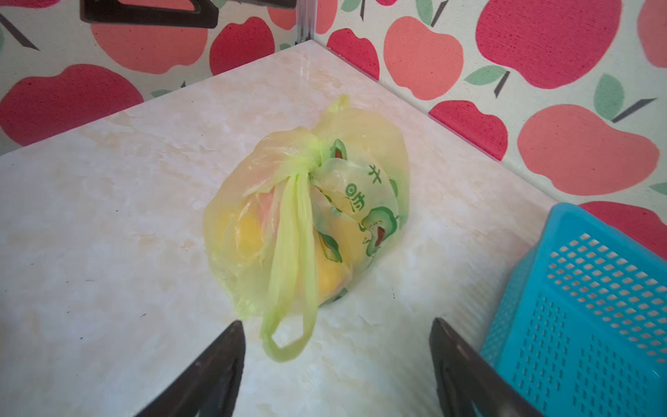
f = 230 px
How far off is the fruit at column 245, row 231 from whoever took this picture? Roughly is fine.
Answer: 21 cm
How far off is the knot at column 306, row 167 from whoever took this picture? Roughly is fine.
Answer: 22 cm
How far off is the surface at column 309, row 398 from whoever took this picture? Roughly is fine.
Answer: 24 cm
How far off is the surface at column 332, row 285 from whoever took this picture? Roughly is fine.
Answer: 24 cm
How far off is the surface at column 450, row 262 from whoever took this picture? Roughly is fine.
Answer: 34 cm
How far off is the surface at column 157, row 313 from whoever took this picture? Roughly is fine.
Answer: 25 cm
